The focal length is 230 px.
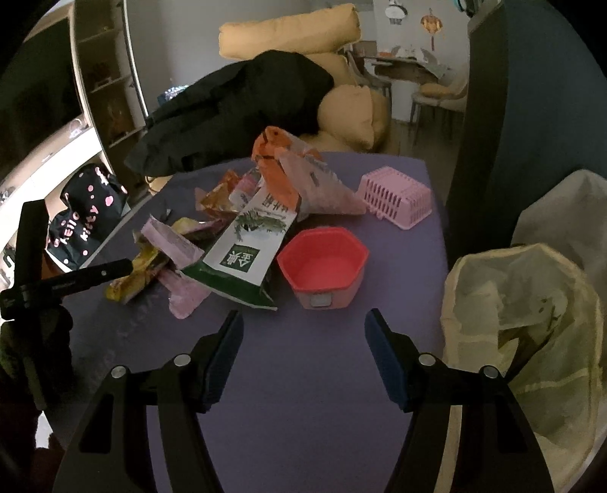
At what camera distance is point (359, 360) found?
14.9 cm

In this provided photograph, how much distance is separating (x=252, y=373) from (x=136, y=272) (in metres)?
0.18

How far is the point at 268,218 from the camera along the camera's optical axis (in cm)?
22.2

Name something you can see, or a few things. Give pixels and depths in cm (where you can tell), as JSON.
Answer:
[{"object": "cream bin liner", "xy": [523, 326]}, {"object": "pink hexagonal cup", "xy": [322, 266], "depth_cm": 20.2}, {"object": "pink slatted basket", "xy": [396, 197], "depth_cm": 22.8}, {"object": "green-and-white packet", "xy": [247, 250], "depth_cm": 19.3}, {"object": "black jacket", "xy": [235, 114], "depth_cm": 47.7}]

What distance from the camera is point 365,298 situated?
18.4cm

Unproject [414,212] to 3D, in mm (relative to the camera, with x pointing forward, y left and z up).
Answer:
(226, -117, 45)

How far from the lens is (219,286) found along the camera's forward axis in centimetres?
17.6

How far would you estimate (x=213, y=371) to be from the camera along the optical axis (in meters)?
0.07

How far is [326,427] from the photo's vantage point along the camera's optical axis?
118mm

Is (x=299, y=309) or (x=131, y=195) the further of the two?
(x=131, y=195)

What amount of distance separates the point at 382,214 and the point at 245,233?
148 mm

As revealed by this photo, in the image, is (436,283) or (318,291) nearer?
(318,291)

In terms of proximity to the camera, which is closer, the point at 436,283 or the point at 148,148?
the point at 436,283

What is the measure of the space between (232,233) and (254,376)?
121 millimetres

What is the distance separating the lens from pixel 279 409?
13.1cm

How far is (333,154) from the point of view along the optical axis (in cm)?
39.7

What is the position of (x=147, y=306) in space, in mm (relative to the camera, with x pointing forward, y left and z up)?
(212, 170, -56)

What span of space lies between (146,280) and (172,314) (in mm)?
63
